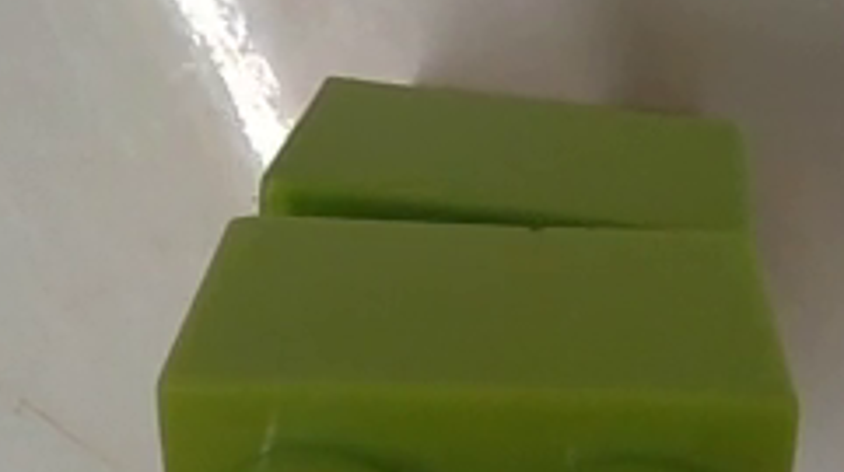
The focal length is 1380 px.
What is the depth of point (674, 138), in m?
0.102
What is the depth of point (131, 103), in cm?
15.3
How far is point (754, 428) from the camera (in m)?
0.070
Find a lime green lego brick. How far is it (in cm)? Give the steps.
Location: (372, 152)
Edge pixels: (283, 147), (745, 165)
Apparent size = sqrt((745 - 283)**2 + (165 - 147)**2) = 462 px
Actual size ~ 3.3 cm
Distance = focal length * actual size / apparent size = 1380 * 3.3 / 462 = 9.9 cm
